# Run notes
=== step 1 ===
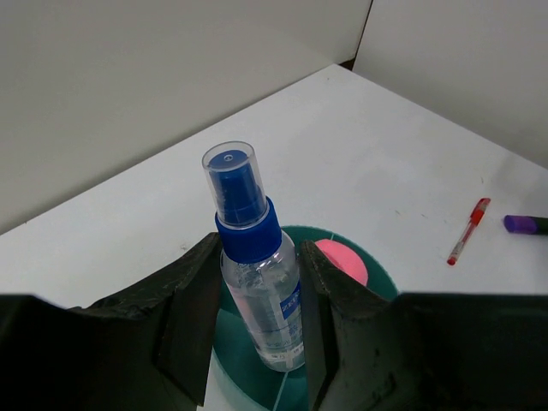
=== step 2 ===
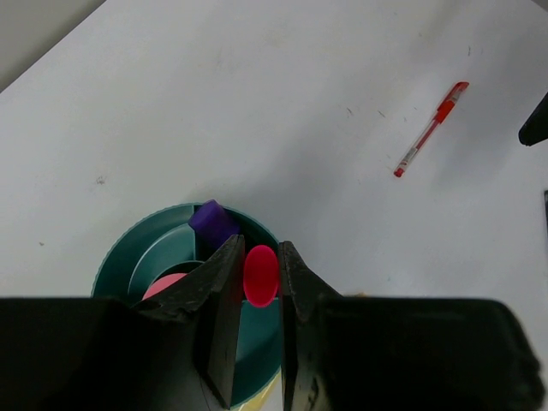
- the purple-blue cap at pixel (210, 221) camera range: 0.235 meters.
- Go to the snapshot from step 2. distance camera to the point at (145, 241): 0.284 meters.
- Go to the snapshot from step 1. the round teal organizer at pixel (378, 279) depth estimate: 0.277 meters.
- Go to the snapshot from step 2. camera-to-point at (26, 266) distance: 0.321 meters.
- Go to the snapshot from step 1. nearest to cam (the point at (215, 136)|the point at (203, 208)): The point at (203, 208).
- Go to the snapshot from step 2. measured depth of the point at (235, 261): 0.116 meters.
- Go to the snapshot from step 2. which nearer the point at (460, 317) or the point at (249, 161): The point at (460, 317).
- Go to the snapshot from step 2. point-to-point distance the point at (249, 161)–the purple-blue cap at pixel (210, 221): 0.140 meters.
